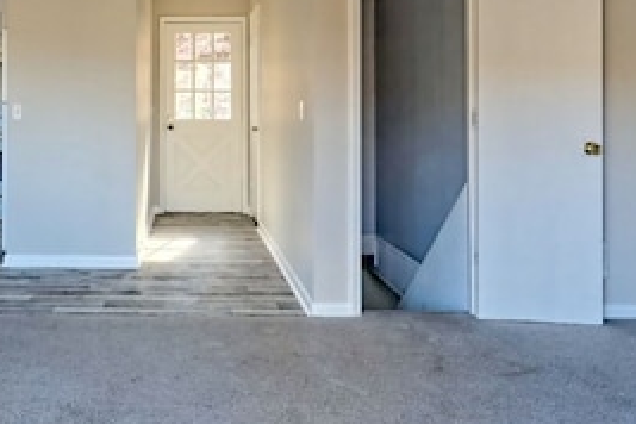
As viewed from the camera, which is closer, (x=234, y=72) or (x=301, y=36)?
(x=301, y=36)

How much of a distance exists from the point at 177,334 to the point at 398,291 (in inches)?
81.8

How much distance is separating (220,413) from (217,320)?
1.12 m

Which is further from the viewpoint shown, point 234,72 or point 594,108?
point 234,72

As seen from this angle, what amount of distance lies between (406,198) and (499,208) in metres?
1.34

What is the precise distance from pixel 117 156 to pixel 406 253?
6.96ft

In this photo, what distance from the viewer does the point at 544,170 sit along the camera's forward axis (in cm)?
402

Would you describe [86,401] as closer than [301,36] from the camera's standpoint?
Yes

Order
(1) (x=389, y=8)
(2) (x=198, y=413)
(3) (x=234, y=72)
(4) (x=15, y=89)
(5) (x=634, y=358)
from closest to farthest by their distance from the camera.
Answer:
(2) (x=198, y=413) → (5) (x=634, y=358) → (4) (x=15, y=89) → (1) (x=389, y=8) → (3) (x=234, y=72)

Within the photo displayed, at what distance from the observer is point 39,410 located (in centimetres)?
262

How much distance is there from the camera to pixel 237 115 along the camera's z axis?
735cm

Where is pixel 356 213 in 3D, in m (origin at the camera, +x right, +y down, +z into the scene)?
(0.18, -0.01, 3.94)

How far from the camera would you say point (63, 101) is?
15.1 feet

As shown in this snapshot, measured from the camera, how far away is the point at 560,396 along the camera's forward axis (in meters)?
3.16

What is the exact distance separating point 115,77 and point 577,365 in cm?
312

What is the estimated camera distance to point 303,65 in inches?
164

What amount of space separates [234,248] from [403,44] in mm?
2019

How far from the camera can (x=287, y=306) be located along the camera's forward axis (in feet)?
13.7

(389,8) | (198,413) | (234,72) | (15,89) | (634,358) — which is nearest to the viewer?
(198,413)

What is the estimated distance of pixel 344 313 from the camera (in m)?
3.97

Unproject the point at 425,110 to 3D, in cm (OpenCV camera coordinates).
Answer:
(68, -69, 490)

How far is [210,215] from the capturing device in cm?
726

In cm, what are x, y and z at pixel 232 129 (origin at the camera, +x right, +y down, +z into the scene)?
(-91, -86, 736)
